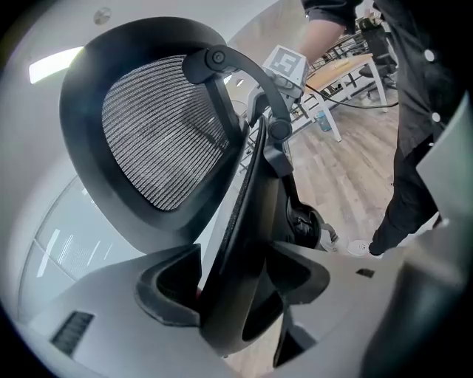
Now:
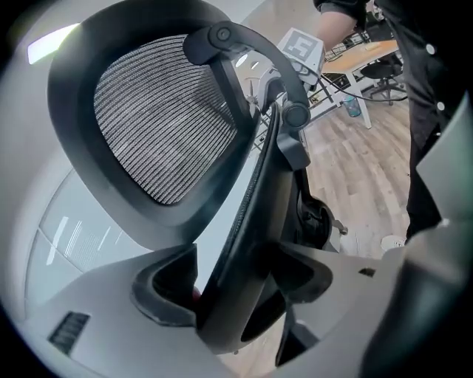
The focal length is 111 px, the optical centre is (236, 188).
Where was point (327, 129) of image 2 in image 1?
[300, 145]
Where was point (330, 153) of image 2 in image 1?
[302, 167]
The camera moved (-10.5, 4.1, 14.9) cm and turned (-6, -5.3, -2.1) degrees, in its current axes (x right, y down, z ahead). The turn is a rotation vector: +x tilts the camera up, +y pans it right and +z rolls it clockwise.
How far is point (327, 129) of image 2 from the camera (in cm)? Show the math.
Match in image 1: (300, 145)
Lens distortion: too large to triangulate
Depth by eye: about 120.8 cm
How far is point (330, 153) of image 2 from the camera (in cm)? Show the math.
Match in image 1: (302, 167)
Lens distortion: too large to triangulate
Depth by eye: about 101.1 cm
